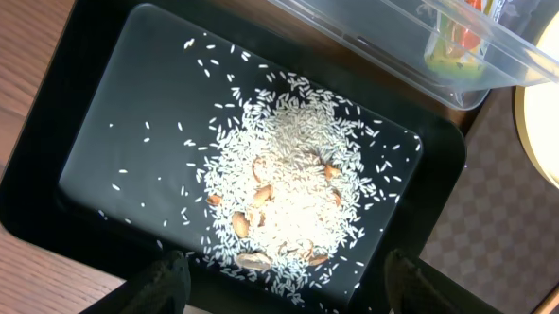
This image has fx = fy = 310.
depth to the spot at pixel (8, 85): 0.23 m
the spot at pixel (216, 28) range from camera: 0.22 m
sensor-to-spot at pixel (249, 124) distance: 0.23 m
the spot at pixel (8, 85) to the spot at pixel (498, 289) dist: 0.42 m
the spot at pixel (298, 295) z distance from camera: 0.25 m
